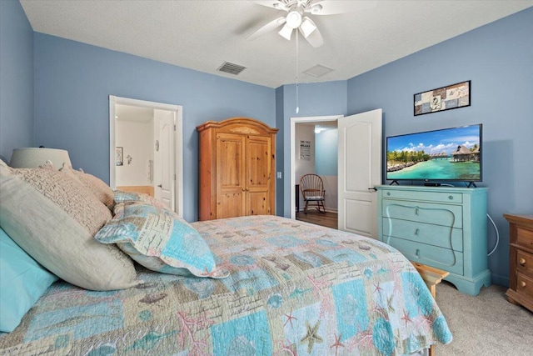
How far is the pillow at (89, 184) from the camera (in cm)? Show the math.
Opposite edges: (64, 163), (114, 203)
Physical size ~ 37.6 cm
Apparent size = sqrt((114 - 64)**2 + (203 - 163)**2) = 64 px
Focal length ~ 250 px
Distance from the camera = focal length * physical size / apparent size = 250 * 37.6 / 64 = 146.9 cm
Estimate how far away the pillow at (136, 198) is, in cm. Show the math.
Opposite edges: (114, 199), (165, 204)
Physical size ~ 28.2 cm
Apparent size = sqrt((165 - 114)**2 + (204 - 199)**2) = 51 px
Distance from the camera = focal length * physical size / apparent size = 250 * 28.2 / 51 = 138.2 cm
